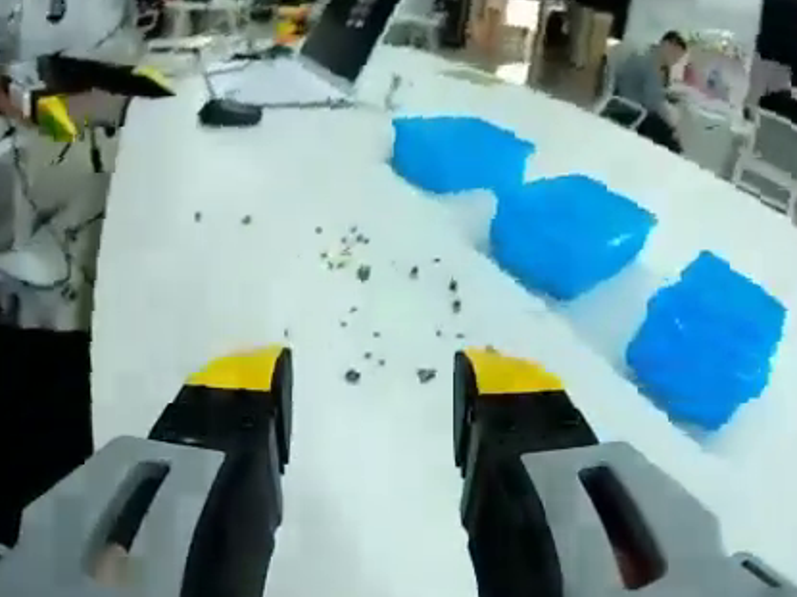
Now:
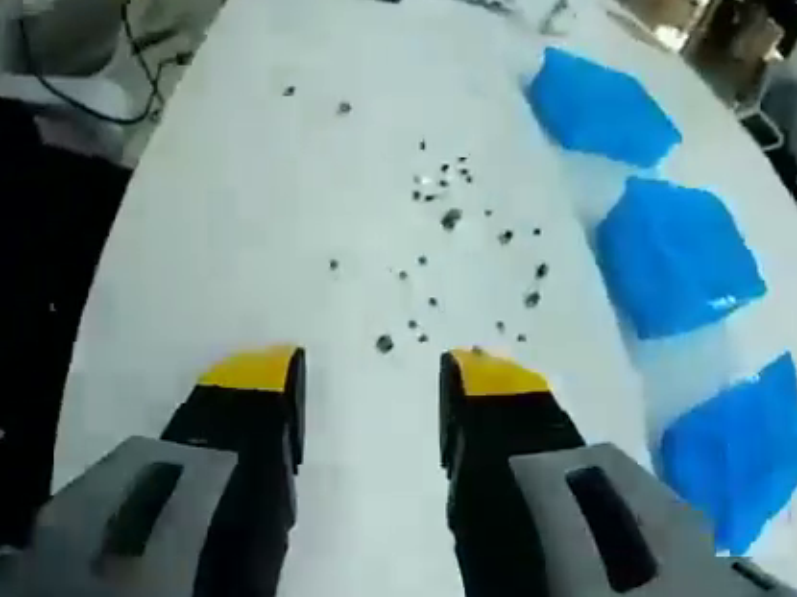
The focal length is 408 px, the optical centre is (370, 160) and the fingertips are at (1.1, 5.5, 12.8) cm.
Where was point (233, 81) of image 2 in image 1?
[148, 221]
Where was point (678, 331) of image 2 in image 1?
[596, 282]
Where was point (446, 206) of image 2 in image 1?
[356, 266]
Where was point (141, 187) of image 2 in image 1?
[102, 318]
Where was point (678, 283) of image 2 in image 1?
[573, 248]
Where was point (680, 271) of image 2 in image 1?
[571, 239]
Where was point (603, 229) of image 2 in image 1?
[491, 238]
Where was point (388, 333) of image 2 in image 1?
[351, 367]
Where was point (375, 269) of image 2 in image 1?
[319, 327]
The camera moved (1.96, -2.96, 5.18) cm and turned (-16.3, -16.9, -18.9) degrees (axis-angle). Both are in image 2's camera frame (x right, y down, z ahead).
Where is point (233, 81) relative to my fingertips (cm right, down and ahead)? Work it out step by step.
Same point in image 1: (148, 221)
Lens distortion: too large to triangulate
Depth by eye ~ 30.8 cm
Right of the camera ~ -10.9 cm
Down from the camera ~ -6.3 cm
From the fingertips = (right, down, depth) - fingertips = (-10.9, -6.3, 30.8) - (1.1, 5.5, 12.8) = (-12.0, -11.8, 18.0) cm
Would closing now pinch that exact spot? no
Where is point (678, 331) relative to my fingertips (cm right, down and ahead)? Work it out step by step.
Same point in image 1: (596, 282)
Lens distortion: too large to triangulate
Depth by eye ~ 21.9 cm
Right of the camera ~ 23.1 cm
Down from the camera ~ 12.8 cm
From the fingertips = (right, down, depth) - fingertips = (23.1, 12.8, 21.9) - (1.1, 5.5, 12.8) = (22.0, 7.3, 9.1) cm
Would closing now pinch that exact spot? no
